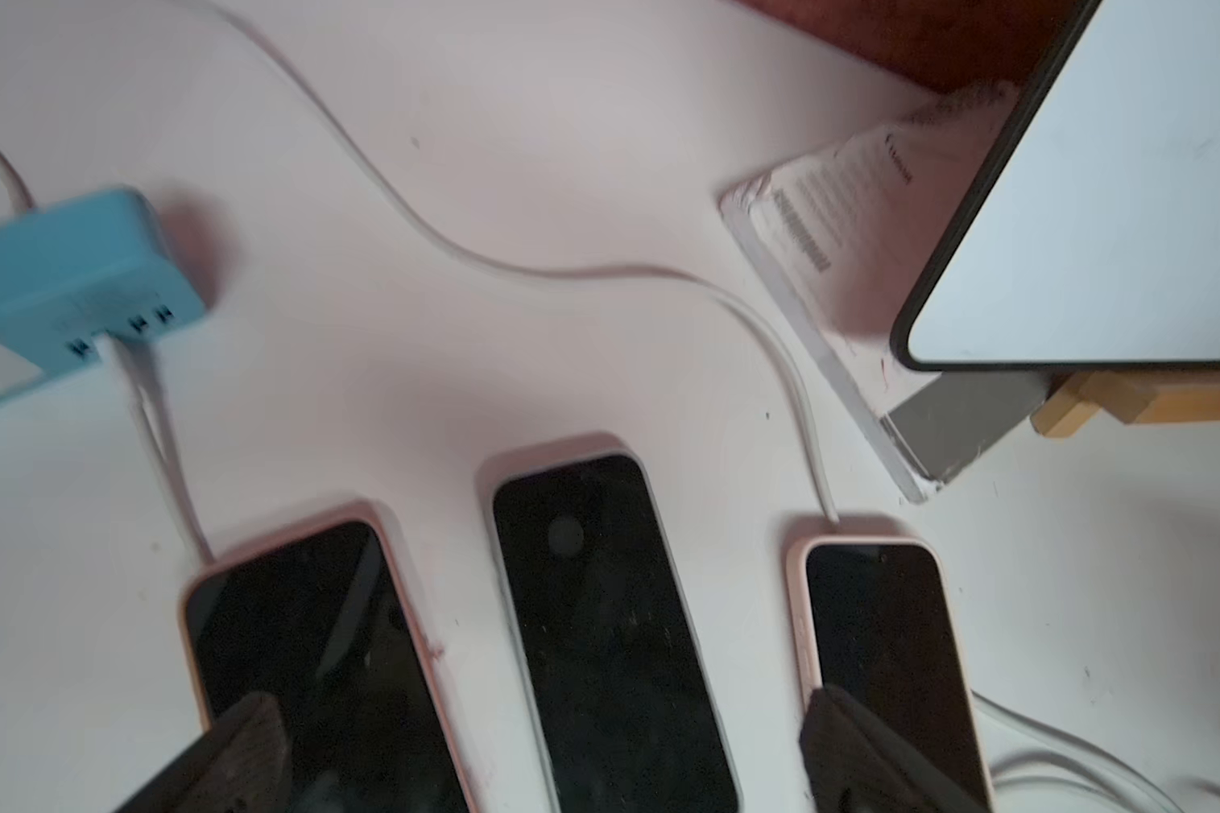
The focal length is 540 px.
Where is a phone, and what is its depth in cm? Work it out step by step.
Pixel: (637, 764)
Edges: (529, 689), (697, 647)
Span in pixels = sqrt((697 - 529)^2 + (689 - 647)^2) = 173 px
Real span: about 7.2 cm
Distance = focal length * real span / span in pixels = 540 * 7.2 / 173 = 22.5 cm
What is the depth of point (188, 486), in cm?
21.5
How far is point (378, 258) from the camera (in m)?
0.261
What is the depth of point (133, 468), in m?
0.213
